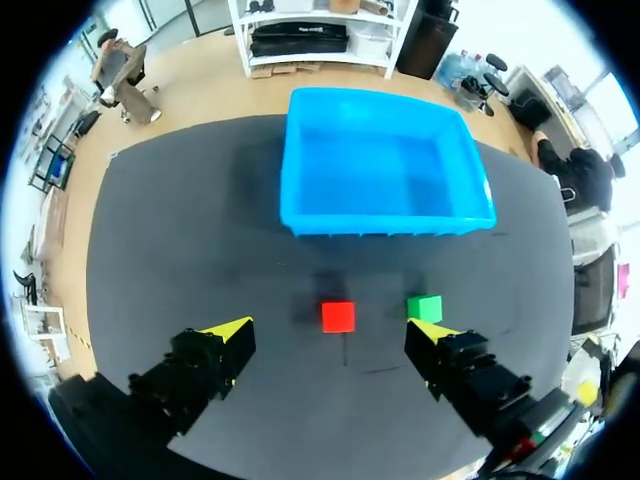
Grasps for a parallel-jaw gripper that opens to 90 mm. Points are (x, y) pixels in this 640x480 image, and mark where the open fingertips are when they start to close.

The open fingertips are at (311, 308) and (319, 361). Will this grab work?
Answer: No

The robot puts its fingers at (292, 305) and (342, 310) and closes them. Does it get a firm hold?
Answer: No

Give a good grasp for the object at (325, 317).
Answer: [[310, 314], [360, 313]]

